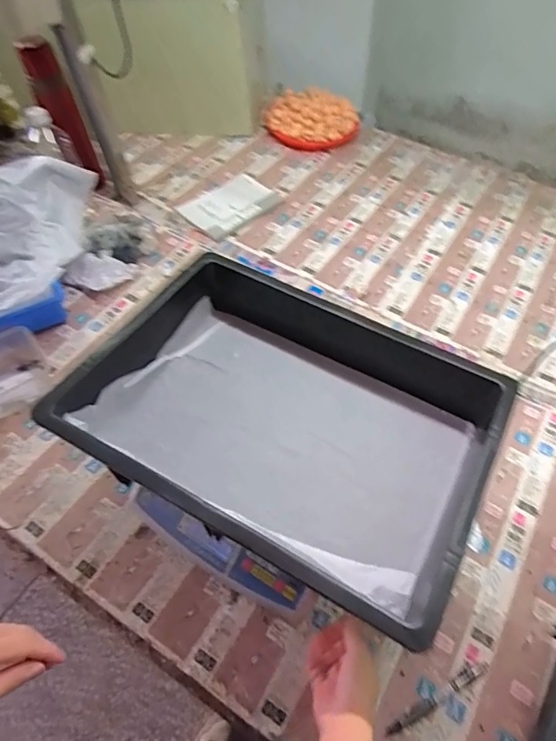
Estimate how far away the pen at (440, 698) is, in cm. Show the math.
Edges: (386, 737), (486, 662)
Physical span across the view ≈ 14.2 cm
Span in the image = √((486 − 386)² + (737 − 662)²) = 125 px
Focal length ≈ 460 px
Distance = focal length × physical span ÷ span in the image = 460 × 14.2 ÷ 125 = 52.3 cm
